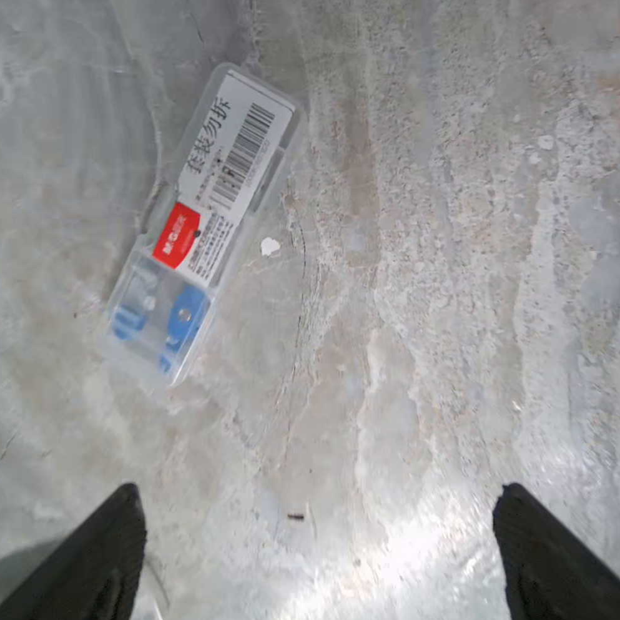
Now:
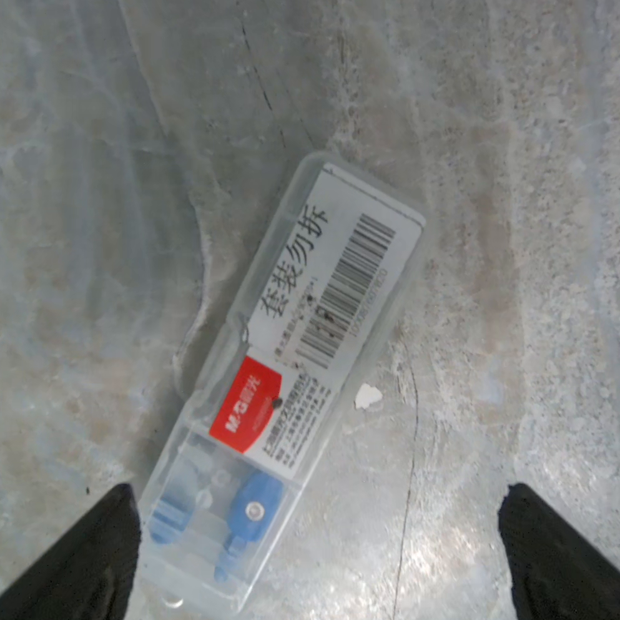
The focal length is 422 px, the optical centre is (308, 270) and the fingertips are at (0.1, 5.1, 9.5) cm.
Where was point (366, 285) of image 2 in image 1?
[255, 151]
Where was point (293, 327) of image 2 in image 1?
[208, 180]
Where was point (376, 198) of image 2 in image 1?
[262, 93]
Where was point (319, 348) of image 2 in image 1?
[225, 195]
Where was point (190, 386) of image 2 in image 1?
[143, 231]
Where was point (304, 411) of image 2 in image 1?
[215, 239]
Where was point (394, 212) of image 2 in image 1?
[274, 102]
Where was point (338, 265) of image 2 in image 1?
[237, 138]
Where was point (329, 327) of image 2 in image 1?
[231, 180]
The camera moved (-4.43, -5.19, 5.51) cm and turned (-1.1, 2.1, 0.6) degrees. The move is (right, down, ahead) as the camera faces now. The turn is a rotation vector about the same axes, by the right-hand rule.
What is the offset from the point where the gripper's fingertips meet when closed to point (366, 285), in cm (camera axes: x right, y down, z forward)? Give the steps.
In image 1: (255, 151)
Lens distortion: small, but non-square pixels can throw off triangulation
Depth by eye ≈ 12.7 cm
Right of the camera = (x - centre x) · depth / focal length = (366 - 308) · 12.7 / 422 = 1.7 cm
Down from the camera = (y - centre y) · depth / focal length = (285 - 270) · 12.7 / 422 = 0.5 cm
From the fingertips = (right, down, depth) - fingertips = (1.7, 0.5, 12.7) - (0.1, 5.1, 9.5) = (1.6, -4.6, 3.2) cm
Between the fingers? no
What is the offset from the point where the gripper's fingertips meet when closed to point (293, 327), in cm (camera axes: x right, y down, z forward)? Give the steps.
In image 1: (208, 180)
Lens distortion: small, but non-square pixels can throw off triangulation
Depth by eye ≈ 12.6 cm
Right of the camera = (x - centre x) · depth / focal length = (293 - 308) · 12.6 / 422 = -0.4 cm
Down from the camera = (y - centre y) · depth / focal length = (327 - 270) · 12.6 / 422 = 1.7 cm
From the fingertips = (right, down, depth) - fingertips = (-0.4, 1.7, 12.6) - (0.1, 5.1, 9.5) = (-0.5, -3.4, 3.1) cm
Between the fingers? no
